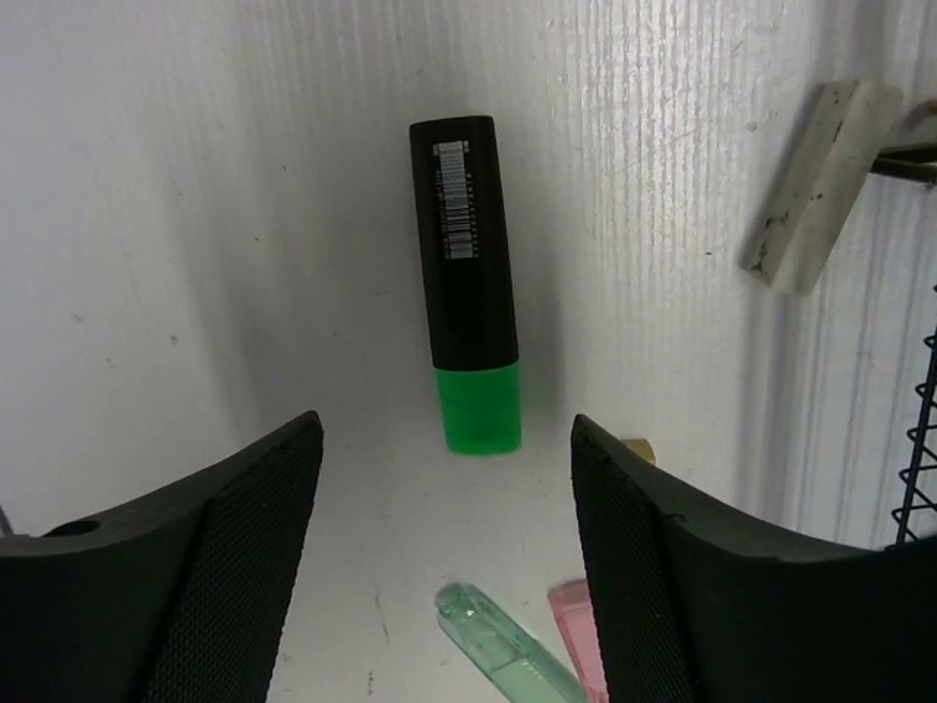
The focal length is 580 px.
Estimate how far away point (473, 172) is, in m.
0.158
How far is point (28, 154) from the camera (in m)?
0.180
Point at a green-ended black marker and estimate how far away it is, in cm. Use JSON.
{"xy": [469, 292], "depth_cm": 17.0}
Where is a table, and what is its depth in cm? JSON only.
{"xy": [176, 220], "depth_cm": 18.4}
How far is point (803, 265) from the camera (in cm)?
15.4
